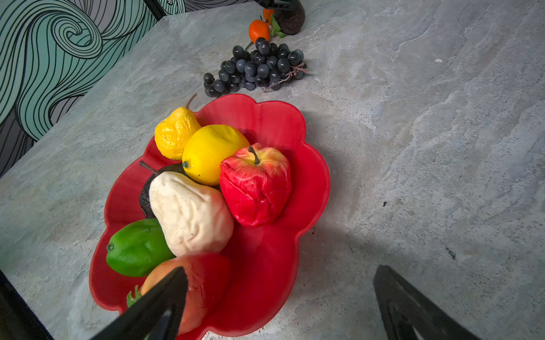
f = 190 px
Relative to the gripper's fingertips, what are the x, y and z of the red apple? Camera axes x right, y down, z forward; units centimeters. (-1.8, -4.3, 6.4)
